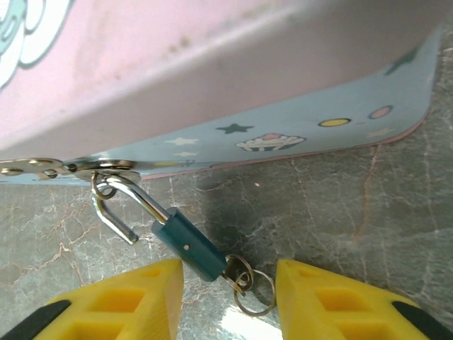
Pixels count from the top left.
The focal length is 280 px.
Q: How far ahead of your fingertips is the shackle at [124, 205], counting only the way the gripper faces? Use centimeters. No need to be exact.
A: approx. 5 centimeters
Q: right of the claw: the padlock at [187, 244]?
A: no
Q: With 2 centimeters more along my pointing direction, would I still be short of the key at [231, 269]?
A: no
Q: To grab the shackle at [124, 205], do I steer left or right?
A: left
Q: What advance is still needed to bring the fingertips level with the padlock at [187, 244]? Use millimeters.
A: approx. 6 millimeters
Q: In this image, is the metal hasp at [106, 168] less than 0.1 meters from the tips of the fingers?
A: yes
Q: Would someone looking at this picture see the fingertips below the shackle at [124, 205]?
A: yes
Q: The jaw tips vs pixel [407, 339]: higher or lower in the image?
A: higher
